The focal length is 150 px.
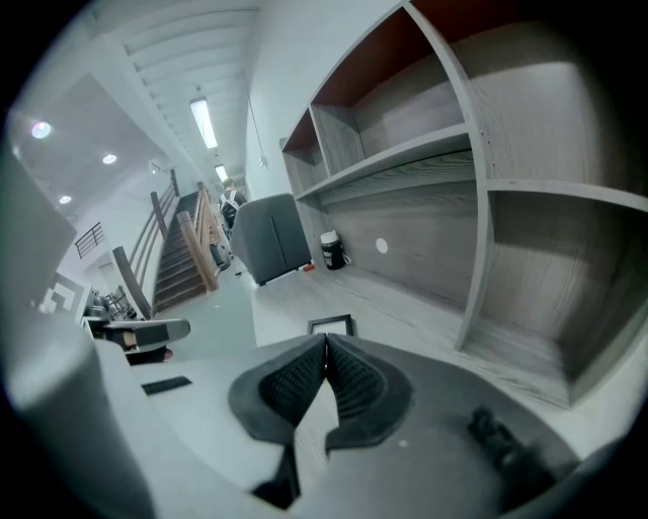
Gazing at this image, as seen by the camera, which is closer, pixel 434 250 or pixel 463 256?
pixel 463 256

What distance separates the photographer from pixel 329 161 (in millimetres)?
335

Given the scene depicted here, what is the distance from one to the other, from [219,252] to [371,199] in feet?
12.23

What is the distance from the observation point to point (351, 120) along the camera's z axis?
0.34 m

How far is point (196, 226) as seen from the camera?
229.1cm

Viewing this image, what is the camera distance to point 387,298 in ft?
1.31

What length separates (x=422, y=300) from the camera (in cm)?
34.8

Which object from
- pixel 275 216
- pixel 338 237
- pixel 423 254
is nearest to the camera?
pixel 423 254

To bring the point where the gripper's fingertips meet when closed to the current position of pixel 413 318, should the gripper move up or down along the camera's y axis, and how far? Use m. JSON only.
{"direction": "down", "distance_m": 0.082}

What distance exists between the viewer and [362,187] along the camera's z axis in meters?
0.42

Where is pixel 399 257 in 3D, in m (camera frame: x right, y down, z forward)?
(0.216, -0.004, 0.421)

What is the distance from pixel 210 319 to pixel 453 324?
190.0cm

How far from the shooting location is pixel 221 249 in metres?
3.21

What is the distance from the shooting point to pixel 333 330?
1.088 ft

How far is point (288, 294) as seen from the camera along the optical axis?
55.9 centimetres

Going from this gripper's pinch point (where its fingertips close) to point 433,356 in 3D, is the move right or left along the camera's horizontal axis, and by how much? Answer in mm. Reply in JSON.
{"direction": "right", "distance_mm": 200}

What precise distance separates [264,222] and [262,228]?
31 mm

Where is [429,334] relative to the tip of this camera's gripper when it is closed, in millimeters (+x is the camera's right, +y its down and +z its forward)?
(218, 98, 150)

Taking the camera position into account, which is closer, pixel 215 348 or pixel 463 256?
pixel 463 256

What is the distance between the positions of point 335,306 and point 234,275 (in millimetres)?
2748

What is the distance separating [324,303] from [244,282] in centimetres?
205.6

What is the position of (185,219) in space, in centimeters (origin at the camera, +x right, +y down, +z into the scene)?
(-203.2, -58.3, 172.9)

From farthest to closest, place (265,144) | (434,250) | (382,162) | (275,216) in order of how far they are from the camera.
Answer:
1. (265,144)
2. (275,216)
3. (434,250)
4. (382,162)

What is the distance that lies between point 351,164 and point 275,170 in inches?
43.26

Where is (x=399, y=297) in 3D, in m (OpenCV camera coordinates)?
(0.203, 0.104, 0.389)

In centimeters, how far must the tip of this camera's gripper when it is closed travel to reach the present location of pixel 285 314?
37.8

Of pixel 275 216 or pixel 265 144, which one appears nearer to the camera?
pixel 275 216
